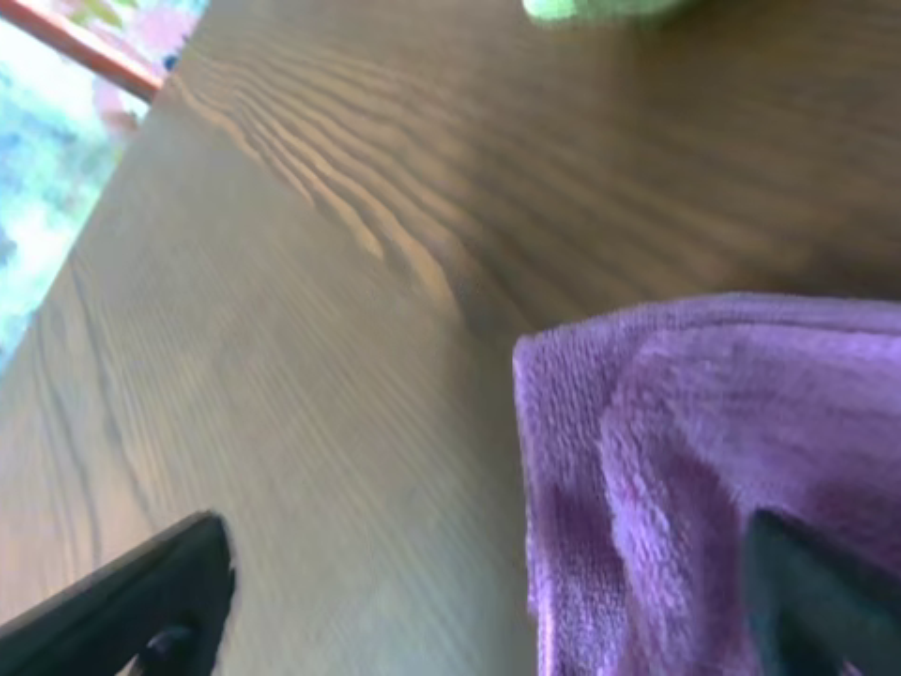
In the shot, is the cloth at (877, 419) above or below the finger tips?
above

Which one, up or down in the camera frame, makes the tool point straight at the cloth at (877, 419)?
up

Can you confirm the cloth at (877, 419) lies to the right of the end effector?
yes

